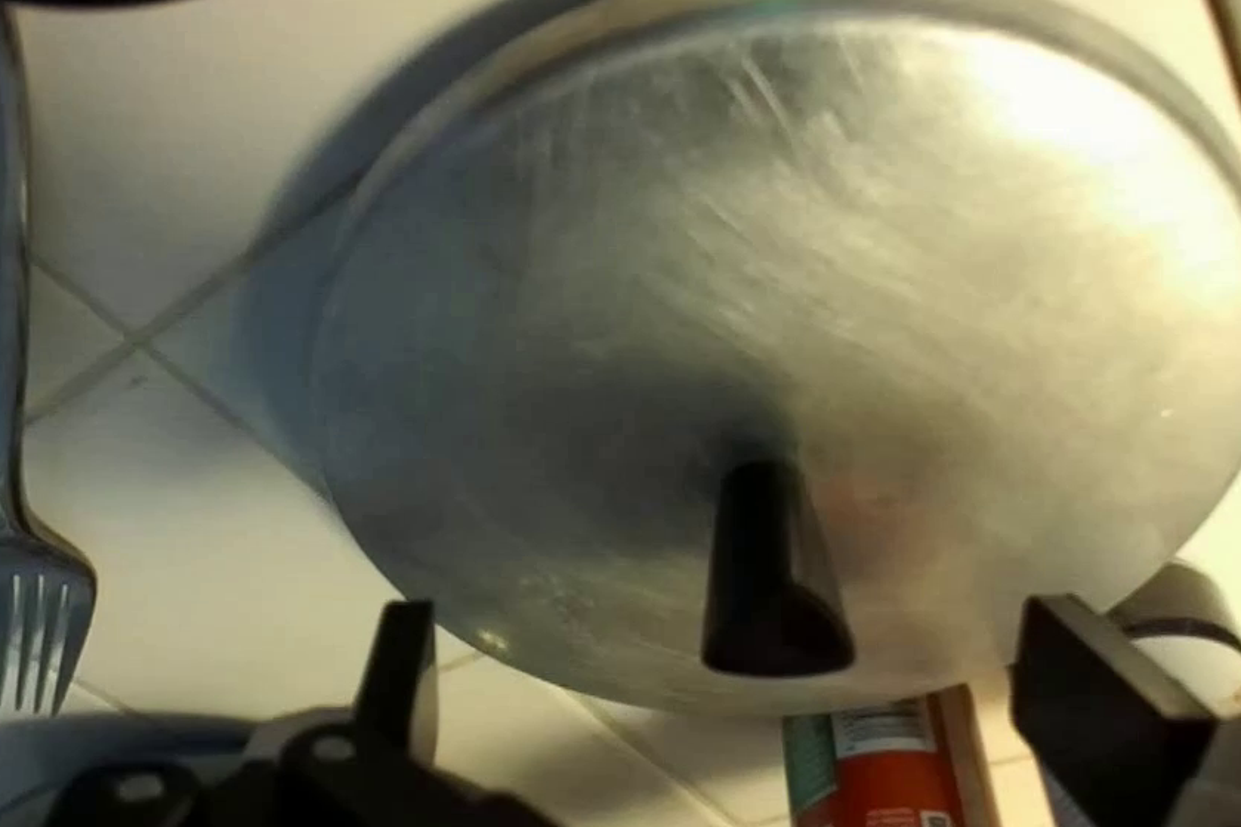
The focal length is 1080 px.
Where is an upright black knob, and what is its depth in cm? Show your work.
Pixel: (777, 582)
Edges: (778, 460), (778, 678)
Size in the image = 678 - 460 = 218 px
Actual size ≈ 3.4 cm
Depth = focal length × actual size / size in the image = 1080 × 3.4 / 218 = 16.8 cm
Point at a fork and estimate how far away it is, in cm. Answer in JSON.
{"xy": [8, 406], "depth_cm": 20.6}
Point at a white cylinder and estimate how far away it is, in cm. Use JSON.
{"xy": [1191, 648], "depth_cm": 21.3}
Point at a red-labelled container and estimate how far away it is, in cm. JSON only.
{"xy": [898, 799], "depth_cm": 23.1}
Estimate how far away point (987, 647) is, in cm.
20.7
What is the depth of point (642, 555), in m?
0.194
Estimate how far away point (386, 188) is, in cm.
15.4
